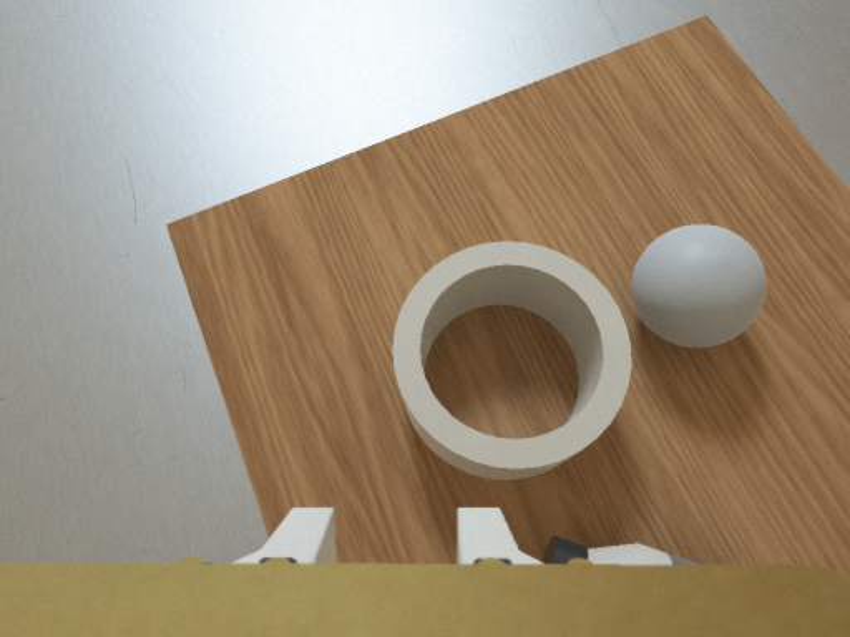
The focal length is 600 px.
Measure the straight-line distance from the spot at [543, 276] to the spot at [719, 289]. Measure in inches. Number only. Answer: 2.8
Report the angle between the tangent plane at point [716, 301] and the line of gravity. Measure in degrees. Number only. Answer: 54
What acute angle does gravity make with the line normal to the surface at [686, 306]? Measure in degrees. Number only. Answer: 50
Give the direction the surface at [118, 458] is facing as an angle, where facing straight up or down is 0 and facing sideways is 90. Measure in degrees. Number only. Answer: 0
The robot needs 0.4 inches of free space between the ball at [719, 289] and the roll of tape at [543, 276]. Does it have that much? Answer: Yes
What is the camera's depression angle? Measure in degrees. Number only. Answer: 70
